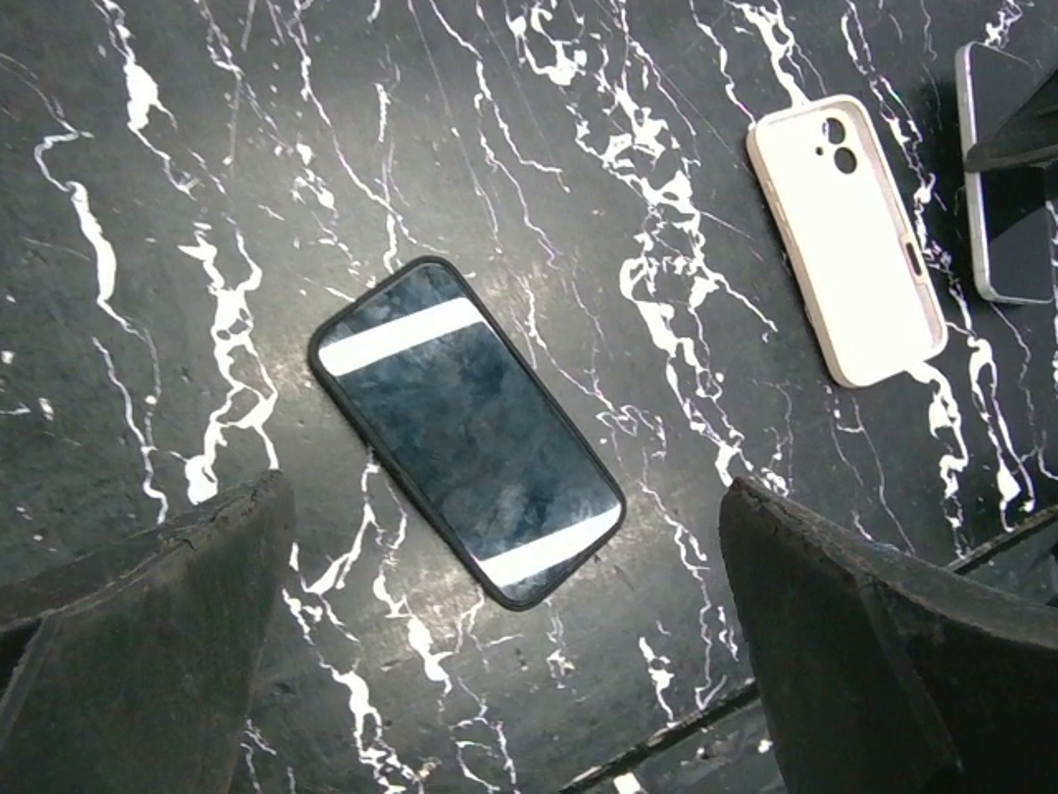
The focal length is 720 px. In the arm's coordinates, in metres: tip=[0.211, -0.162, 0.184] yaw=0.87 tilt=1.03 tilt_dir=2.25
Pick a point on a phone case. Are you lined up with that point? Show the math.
Phone case: pixel (326, 379)
Spot straight below the gripper: (393, 491)
Error right in the picture ≈ -0.031 m
Error up in the picture ≈ 0.046 m
Picture right, in the arm's axes = (cos(yaw), sin(yaw)) = (cos(0.87), sin(0.87)) = (0.645, 0.764)
Picture up, in the arm's axes = (-sin(yaw), cos(yaw)) = (-0.764, 0.645)
Move = error right × picture right + error up × picture up = -0.031 × (0.645, 0.764) + 0.046 × (-0.764, 0.645) = (-0.055, 0.006) m
New position = tip + move = (0.211, -0.162) + (-0.055, 0.006) = (0.156, -0.156) m
Distance to move = √((-0.055)² + 0.006²) = 0.055 m
Lined up (within 0.02 m)? 0.055 ≥ 0.02, so no
